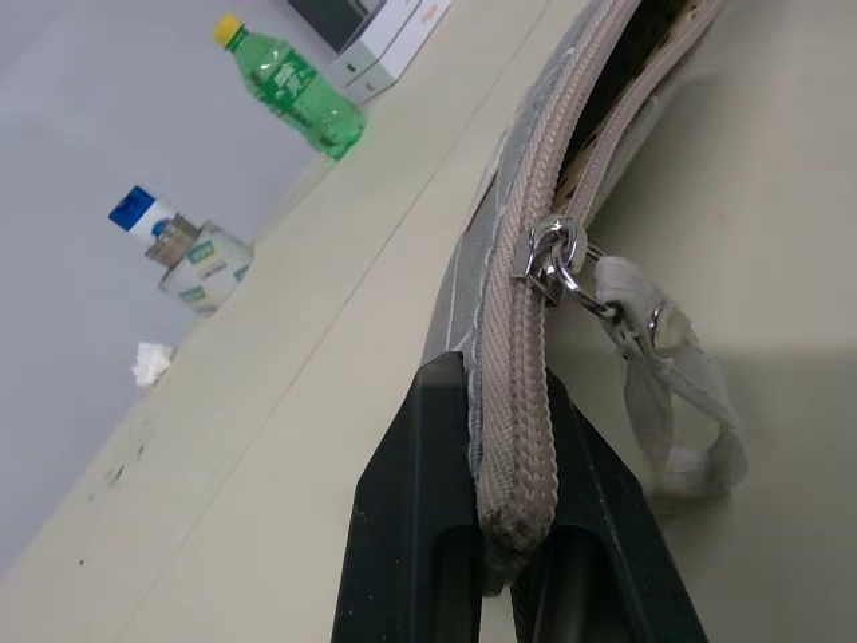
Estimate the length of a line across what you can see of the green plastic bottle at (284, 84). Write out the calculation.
Real size ≈ 5.5 cm
Edges: (267, 105), (305, 61)
Size in pixels = √((305 - 267)² + (105 - 61)²) = 58 px
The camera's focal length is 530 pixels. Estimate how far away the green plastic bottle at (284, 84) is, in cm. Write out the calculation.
Distance from the camera = focal length × real size / size in pixels = 530 × 5.5 / 58 = 50.3 cm
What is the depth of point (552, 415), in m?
0.068
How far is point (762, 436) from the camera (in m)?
0.102
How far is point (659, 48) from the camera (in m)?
0.110
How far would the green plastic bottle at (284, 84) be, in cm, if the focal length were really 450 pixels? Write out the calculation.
Distance from the camera = focal length × real size / size in pixels = 450 × 5.5 / 58 = 42.7 cm
